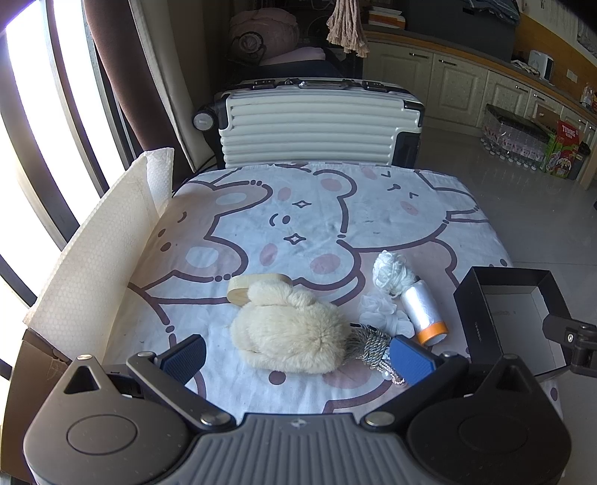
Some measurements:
Okay, the open black box located at (511, 313) versus the spot at pixel (169, 222): which one's closer to the camera?
A) the spot at pixel (169, 222)
B) the open black box located at (511, 313)
B
Is the cream fluffy plush located at (287, 332) farther from the camera than the white yarn ball located at (391, 273), or is it the other way around?
A) the white yarn ball
B) the cream fluffy plush
A
Which sits further from the lens, the white honeycomb sheet located at (96, 253) or the white ribbed suitcase located at (317, 126)?
A) the white ribbed suitcase
B) the white honeycomb sheet
A
Estimate how far from the lens the spot at pixel (349, 160) is.
A) 630 mm
B) 970 mm
A
What's the distance from my viewpoint to the spot at pixel (255, 224)?
A) 783 mm
B) 508 mm
C) 1207 mm
D) 1859 mm
B
Which one is closer up, the spot at pixel (261, 386) or the spot at pixel (300, 284)?
A) the spot at pixel (261, 386)
B) the spot at pixel (300, 284)
A
What's the as-the-crow-flies distance from the spot at pixel (217, 239) to the white ribbed suitcase located at (317, 126)?
A) 720 mm
B) 337 mm
B
